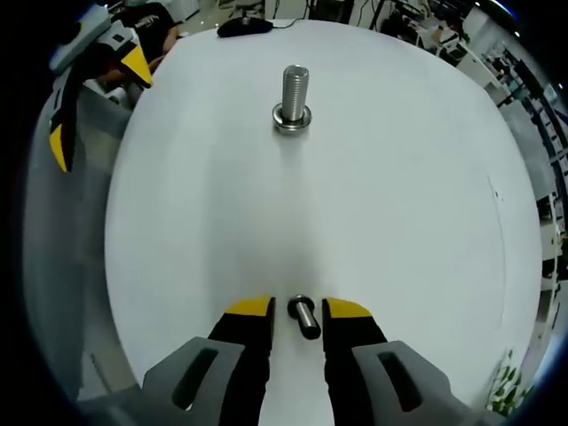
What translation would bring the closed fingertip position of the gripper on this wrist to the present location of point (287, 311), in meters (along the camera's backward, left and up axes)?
(-0.007, 0.007, -0.011)

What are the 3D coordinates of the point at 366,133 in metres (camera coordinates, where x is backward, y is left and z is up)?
(-0.173, -0.079, 0.088)

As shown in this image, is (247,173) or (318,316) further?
(247,173)

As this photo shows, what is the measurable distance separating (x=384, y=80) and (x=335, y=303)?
30.1 cm

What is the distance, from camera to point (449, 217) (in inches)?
6.24

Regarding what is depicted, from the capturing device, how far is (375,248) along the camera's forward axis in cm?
14.7

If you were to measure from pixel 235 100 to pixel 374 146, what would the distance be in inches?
6.22

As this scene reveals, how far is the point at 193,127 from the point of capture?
0.166 m

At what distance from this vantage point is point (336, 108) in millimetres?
179

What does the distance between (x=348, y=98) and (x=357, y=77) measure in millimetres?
59

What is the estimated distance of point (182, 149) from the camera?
0.159m

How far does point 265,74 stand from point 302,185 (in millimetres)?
163

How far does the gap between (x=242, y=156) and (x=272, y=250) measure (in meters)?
0.087

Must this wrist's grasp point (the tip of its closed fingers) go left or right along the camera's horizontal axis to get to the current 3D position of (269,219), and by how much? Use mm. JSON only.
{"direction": "left", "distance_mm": 21}

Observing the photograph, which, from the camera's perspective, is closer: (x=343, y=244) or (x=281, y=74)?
(x=343, y=244)

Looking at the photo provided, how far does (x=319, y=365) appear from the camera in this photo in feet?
0.401

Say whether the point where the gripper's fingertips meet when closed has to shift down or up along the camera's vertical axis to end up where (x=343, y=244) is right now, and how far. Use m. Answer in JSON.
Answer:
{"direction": "up", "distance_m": 0.040}

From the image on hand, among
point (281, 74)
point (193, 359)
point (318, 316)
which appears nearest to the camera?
point (193, 359)

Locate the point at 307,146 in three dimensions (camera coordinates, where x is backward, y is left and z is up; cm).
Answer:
(-16.4, -1.5, 6.5)

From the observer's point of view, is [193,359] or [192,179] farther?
[192,179]

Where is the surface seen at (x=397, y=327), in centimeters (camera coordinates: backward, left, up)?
(-13.1, -9.8, -10.2)

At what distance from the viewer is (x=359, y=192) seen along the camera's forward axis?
0.157 m

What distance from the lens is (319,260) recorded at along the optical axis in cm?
14.3

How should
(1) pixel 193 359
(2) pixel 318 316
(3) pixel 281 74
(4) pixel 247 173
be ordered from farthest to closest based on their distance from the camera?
(3) pixel 281 74 → (4) pixel 247 173 → (2) pixel 318 316 → (1) pixel 193 359

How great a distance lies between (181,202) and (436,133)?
0.321m

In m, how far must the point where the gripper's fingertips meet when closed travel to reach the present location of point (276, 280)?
0.024

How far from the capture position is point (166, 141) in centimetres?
16.1
